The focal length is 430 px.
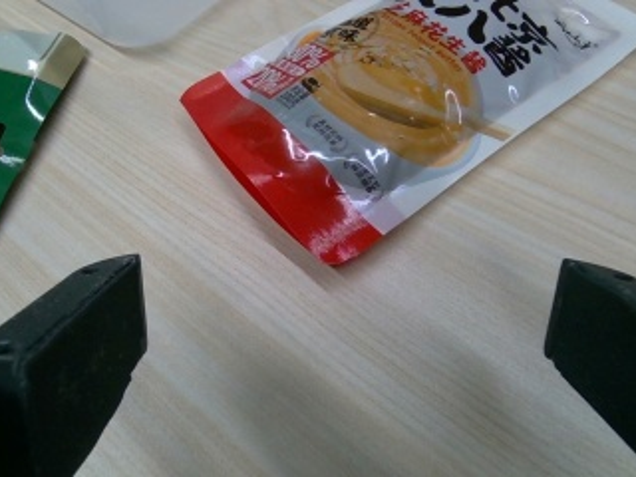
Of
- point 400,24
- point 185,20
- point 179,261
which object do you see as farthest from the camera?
point 185,20

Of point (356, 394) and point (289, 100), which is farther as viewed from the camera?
point (289, 100)

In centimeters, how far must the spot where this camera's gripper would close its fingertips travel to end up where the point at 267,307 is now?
2.9

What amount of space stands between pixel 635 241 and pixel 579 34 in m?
0.090

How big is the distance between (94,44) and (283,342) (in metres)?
0.163

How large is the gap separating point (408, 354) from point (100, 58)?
0.580 ft

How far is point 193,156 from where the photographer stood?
6.18 inches

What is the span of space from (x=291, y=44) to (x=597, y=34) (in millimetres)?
120

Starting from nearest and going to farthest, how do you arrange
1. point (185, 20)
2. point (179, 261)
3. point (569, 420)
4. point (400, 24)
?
point (569, 420) → point (179, 261) → point (400, 24) → point (185, 20)

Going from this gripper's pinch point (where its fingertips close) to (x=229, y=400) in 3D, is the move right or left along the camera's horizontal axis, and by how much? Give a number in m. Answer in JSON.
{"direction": "left", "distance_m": 0.029}

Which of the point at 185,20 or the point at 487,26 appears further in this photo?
the point at 185,20

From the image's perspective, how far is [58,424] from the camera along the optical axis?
5.9cm

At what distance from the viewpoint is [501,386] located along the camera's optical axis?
115mm

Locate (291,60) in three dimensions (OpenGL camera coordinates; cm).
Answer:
(-1.0, 6.6, -16.1)

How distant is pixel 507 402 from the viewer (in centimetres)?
11.3

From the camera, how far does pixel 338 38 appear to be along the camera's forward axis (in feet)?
0.525

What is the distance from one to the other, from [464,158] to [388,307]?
57mm

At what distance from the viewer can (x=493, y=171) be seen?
14.7cm

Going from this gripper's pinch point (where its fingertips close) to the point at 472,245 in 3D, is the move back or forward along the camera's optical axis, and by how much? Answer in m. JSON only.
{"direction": "forward", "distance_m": 0.022}

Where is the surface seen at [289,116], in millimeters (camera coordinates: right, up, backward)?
(-10, 40, -142)

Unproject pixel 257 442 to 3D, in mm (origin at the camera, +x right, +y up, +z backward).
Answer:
(-16, -53, -111)

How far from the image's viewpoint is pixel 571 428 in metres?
0.110

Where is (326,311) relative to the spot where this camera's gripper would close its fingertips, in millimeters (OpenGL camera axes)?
(-2, -15, -14)

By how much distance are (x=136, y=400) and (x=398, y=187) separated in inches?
3.89

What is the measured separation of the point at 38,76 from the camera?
0.167m

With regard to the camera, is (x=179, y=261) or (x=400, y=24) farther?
(x=400, y=24)

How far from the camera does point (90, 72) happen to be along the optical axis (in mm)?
182
